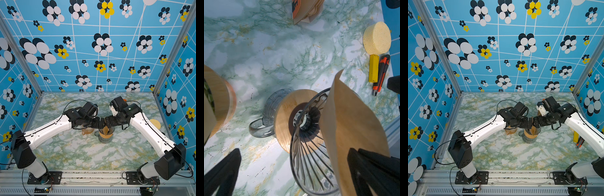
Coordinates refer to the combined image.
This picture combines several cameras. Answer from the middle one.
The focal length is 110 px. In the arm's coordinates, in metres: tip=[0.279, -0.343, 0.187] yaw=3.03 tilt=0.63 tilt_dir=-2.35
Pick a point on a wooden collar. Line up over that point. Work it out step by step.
Wooden collar: pixel (286, 119)
Going straight down, the gripper lands at: (291, 152)
Gap right in the picture ≈ 0.020 m, ignoring height (the point only appears left of the landing spot because of the viewpoint)
Gap up in the picture ≈ 0.013 m
Picture right, in the arm's axes = (cos(yaw), sin(yaw)) = (cos(3.03), sin(3.03)) = (-0.994, 0.111)
Picture up, in the arm's axes = (-sin(yaw), cos(yaw)) = (-0.111, -0.994)
Move = gap right · picture right + gap up · picture up = 0.020 · (-0.994, 0.111) + 0.013 · (-0.111, -0.994) = (-0.021, -0.011) m
Target = tip + move = (0.279, -0.343) + (-0.021, -0.011) = (0.258, -0.354) m
Distance to move = √((-0.021)² + (-0.011)²) = 0.024 m
Lined up to begin with (within 0.02 m)? 0.024 ≥ 0.02, so no
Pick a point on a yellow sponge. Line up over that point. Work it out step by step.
Yellow sponge: pixel (376, 37)
Going straight down, the gripper lands at: (291, 152)
Gap right in the picture ≈ 0.359 m
Gap up in the picture ≈ 0.215 m
Picture right, in the arm's axes = (cos(yaw), sin(yaw)) = (cos(3.03), sin(3.03)) = (-0.994, 0.111)
Picture up, in the arm's axes = (-sin(yaw), cos(yaw)) = (-0.111, -0.994)
Move = gap right · picture right + gap up · picture up = 0.359 · (-0.994, 0.111) + 0.215 · (-0.111, -0.994) = (-0.381, -0.174) m
Target = tip + move = (0.279, -0.343) + (-0.381, -0.174) = (-0.102, -0.517) m
Distance to move = √((-0.381)² + (-0.174)²) = 0.419 m
Lined up to begin with (within 0.02 m)? 0.419 ≥ 0.02, so no
